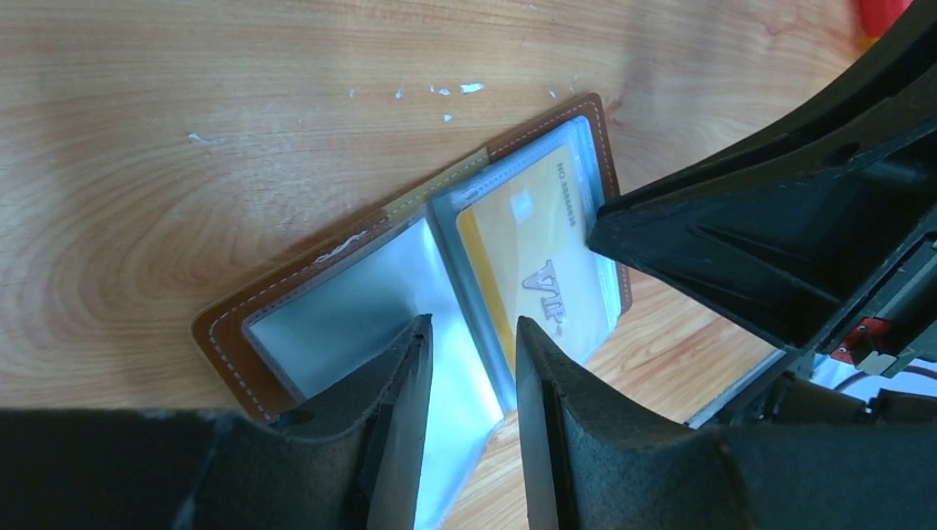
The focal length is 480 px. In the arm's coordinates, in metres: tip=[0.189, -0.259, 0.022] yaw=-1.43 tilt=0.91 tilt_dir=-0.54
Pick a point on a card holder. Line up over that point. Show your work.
Card holder: pixel (291, 331)
Going straight down, the gripper lands at: (451, 316)
Offset right in the image: about -0.051 m
Offset up in the image: about 0.006 m (as if seen from straight overhead; perspective puts the point's pixel below the landing spot)
Image right, in the arm's axes = (cos(yaw), sin(yaw)) = (cos(-1.43), sin(-1.43)) = (0.140, -0.990)
Image up, in the arm's axes = (-sin(yaw), cos(yaw)) = (0.990, 0.140)
Move = offset right * image right + offset up * image up = -0.051 * (0.140, -0.990) + 0.006 * (0.990, 0.140) = (-0.001, 0.051) m
Target = tip + move = (0.189, -0.259) + (-0.001, 0.051) = (0.188, -0.208) m
Distance to move = sqrt((-0.001)^2 + 0.051^2) = 0.051 m
Lined up before moving (within 0.02 m)? 0.051 >= 0.02, so no
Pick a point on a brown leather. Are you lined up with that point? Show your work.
Brown leather: pixel (262, 391)
Going straight down, the gripper lands at: (451, 316)
Offset right in the image: about -0.060 m
Offset up in the image: about -0.010 m
Image right, in the arm's axes = (cos(yaw), sin(yaw)) = (cos(-1.43), sin(-1.43)) = (0.140, -0.990)
Image up, in the arm's axes = (-sin(yaw), cos(yaw)) = (0.990, 0.140)
Move = offset right * image right + offset up * image up = -0.060 * (0.140, -0.990) + (-0.010) * (0.990, 0.140) = (-0.018, 0.058) m
Target = tip + move = (0.189, -0.259) + (-0.018, 0.058) = (0.171, -0.201) m
Distance to move = sqrt((-0.018)^2 + 0.058^2) = 0.061 m
Lined up (within 0.02 m)? 0.061 >= 0.02, so no
